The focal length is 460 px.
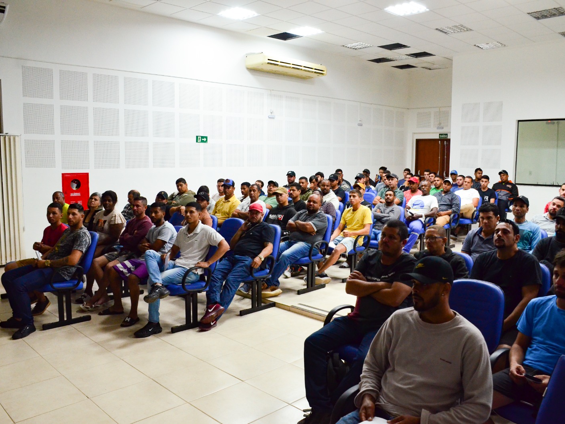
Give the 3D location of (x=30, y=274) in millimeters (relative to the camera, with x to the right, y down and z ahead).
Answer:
(-2540, 624, 4695)

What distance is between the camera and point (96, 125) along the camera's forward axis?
8.51 metres

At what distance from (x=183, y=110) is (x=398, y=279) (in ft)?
25.1

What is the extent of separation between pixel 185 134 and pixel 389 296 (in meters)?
7.61

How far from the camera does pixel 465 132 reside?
41.2 feet

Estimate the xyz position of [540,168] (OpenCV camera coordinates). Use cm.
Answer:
(637, -107, 1144)

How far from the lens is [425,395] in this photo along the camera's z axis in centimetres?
199

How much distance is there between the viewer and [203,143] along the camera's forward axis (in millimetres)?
10050

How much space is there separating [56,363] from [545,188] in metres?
11.2

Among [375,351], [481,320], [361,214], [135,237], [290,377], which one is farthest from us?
[361,214]

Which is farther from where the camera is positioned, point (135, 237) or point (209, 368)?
point (135, 237)

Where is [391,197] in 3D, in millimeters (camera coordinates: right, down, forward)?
(1674, -214, 7099)

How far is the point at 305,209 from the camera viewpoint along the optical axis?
21.9 ft

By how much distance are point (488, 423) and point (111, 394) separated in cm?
262

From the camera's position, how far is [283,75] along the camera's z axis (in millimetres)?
11492

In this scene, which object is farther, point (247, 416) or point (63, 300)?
point (63, 300)

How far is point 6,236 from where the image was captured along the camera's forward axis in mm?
7598

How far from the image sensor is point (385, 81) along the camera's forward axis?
47.6 ft

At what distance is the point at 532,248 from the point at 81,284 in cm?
532

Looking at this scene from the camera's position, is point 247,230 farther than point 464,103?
No

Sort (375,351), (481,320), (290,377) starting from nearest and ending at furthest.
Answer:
1. (375,351)
2. (481,320)
3. (290,377)

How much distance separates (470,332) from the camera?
1.93 metres

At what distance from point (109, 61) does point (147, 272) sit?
525 cm
